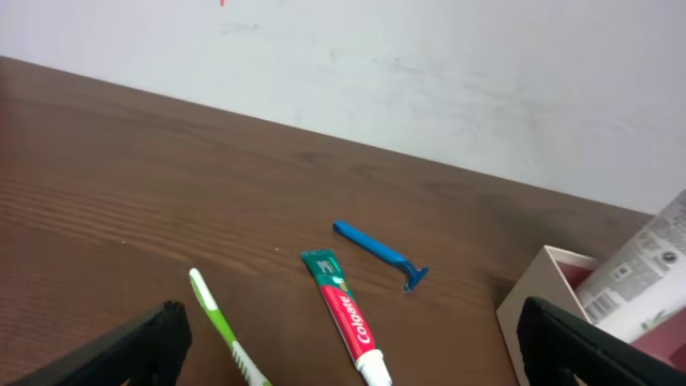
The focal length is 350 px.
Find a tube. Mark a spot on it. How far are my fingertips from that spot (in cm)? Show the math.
Where the fingertips would meet: at (342, 317), depth ≈ 9.5 cm
Tube: at (319, 258), depth ≈ 33.4 cm
Forward = object depth − fingertip depth = 33.4 − 9.5 = 23.9 cm
Right of the fingertips ≈ -2.4 cm
Down from the fingertips ≈ 2.9 cm
Distance = √(forward² + right² + down²) = √(23.9² + (-2.4)² + 2.9²) = 24.2 cm
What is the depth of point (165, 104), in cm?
55.9
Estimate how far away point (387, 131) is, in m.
0.605
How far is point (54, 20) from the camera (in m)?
0.533
